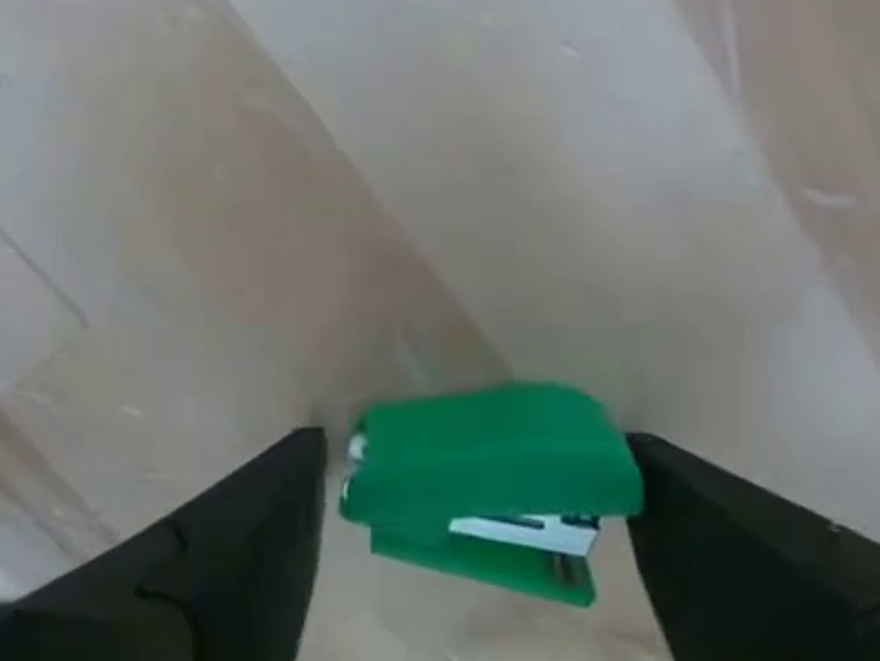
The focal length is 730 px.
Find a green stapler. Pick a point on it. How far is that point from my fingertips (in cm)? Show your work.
Where the fingertips would meet: at (479, 461), depth: about 10.9 cm
Green stapler: at (479, 487), depth: about 9.0 cm
Ahead = object depth - fingertip depth = 9.0 - 10.9 = -1.9 cm
Right of the fingertips: about -0.2 cm
Down from the fingertips: about 0.0 cm
Straight-line distance = sqrt(ahead^2 + right^2 + down^2) = sqrt((-1.9)^2 + (-0.2)^2 + 0.0^2) = 1.9 cm
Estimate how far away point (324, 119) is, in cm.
9.1
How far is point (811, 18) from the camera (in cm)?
8.7
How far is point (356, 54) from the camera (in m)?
0.089
